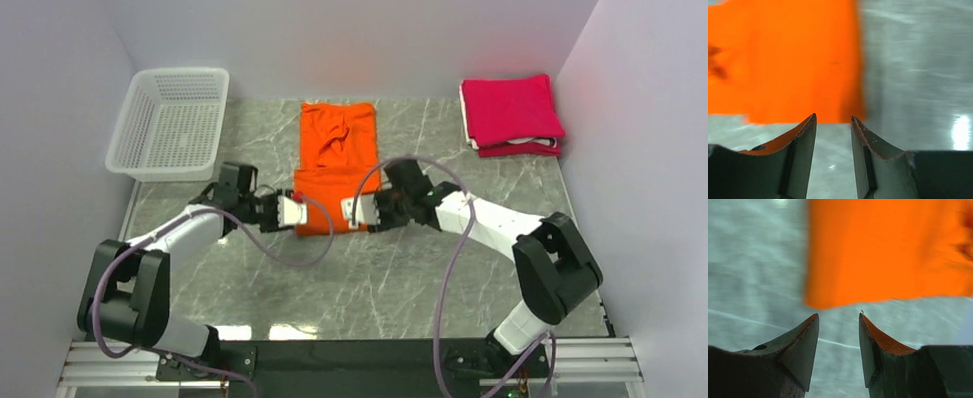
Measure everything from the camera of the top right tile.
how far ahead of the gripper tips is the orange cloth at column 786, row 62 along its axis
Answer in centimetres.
11.8 centimetres from the fingertips.

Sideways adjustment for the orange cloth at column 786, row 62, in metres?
My estimate is 0.076 metres left.

